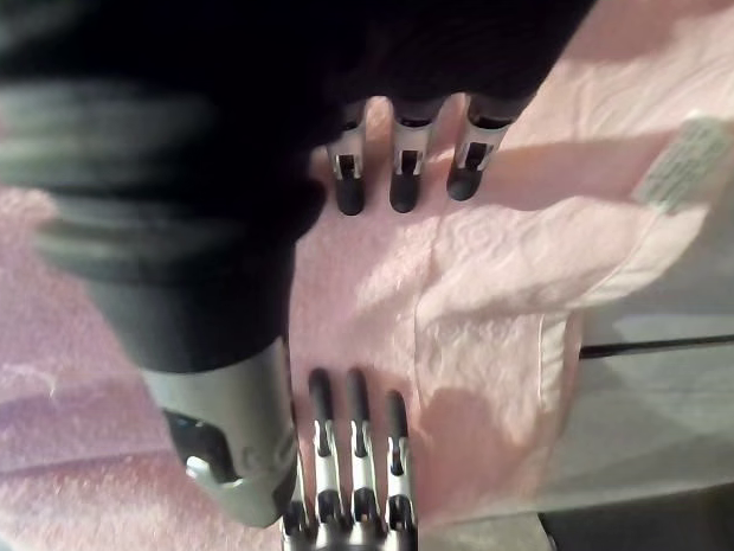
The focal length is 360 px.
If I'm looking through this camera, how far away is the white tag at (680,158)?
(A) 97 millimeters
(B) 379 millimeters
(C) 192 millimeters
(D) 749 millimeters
C
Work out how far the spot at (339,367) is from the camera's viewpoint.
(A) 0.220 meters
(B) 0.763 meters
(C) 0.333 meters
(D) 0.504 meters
A
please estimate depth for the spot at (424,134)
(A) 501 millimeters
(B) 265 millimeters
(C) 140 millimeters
C
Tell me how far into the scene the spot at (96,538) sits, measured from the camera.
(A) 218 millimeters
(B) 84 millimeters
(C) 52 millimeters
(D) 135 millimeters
A
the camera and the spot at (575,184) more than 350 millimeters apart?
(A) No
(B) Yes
A
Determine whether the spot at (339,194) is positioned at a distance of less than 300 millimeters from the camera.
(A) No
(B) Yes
B
